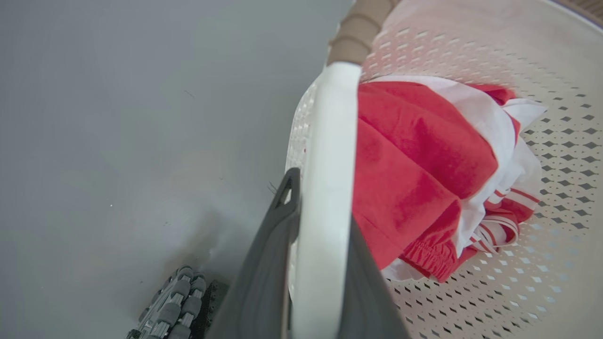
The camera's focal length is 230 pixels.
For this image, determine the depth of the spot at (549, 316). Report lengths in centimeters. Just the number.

16.5

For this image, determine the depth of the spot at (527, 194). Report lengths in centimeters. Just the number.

21.3

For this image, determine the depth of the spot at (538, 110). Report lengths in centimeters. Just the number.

18.6

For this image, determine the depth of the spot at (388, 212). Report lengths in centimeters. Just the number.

11.7

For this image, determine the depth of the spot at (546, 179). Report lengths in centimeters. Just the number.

20.7

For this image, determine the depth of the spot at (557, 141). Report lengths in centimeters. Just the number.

19.6

